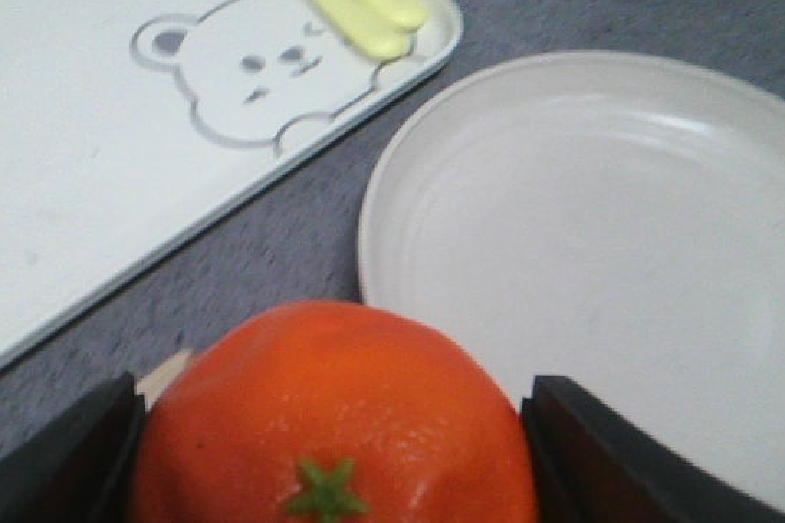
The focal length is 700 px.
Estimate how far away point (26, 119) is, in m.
0.280
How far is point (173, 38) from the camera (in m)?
0.317
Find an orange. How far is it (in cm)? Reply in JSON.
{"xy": [334, 486], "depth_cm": 8.3}
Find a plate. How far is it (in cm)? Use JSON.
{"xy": [580, 213], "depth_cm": 26.7}
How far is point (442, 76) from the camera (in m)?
0.317
